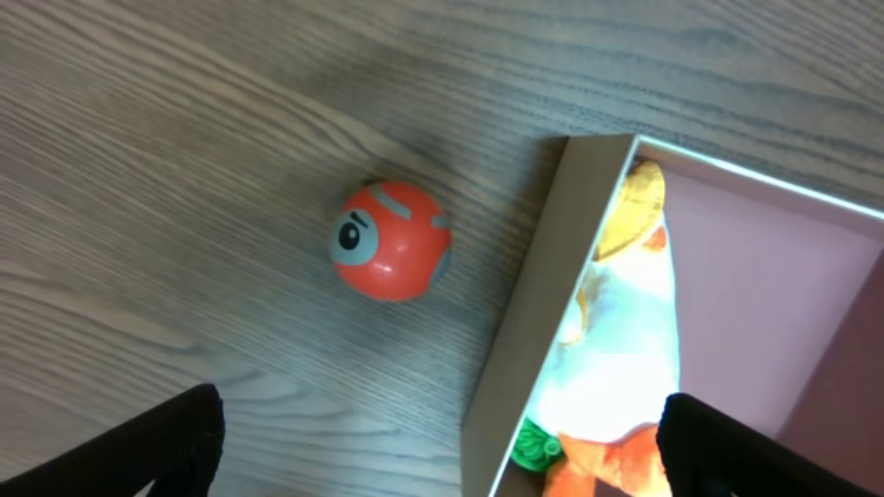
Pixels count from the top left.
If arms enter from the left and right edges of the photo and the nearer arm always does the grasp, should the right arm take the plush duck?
yes
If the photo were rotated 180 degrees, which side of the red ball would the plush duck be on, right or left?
left
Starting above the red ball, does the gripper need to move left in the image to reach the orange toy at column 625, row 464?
no
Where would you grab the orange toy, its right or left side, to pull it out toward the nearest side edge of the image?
right
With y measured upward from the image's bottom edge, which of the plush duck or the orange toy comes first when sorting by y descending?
the plush duck
